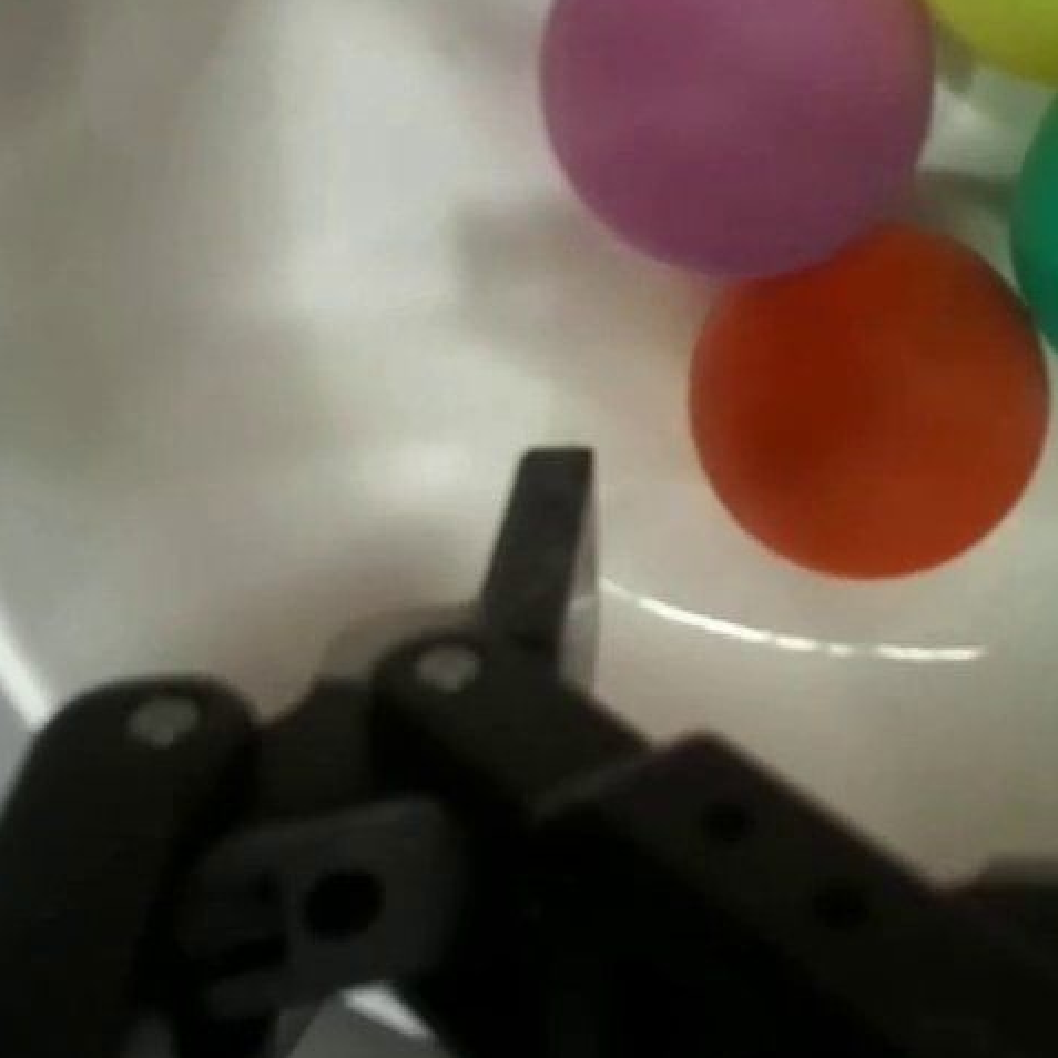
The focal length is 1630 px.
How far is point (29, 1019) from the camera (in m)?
0.084
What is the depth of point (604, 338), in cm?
20.4
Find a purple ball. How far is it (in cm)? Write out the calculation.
Position in the image: (739, 25)
Opposite edges: (542, 77), (930, 77)
Span in pixels = 930 - 542 = 388 px
True span ~ 4.2 cm
Depth = focal length * true span / span in pixels = 1630 * 4.2 / 388 = 17.6 cm
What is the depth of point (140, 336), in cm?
16.2
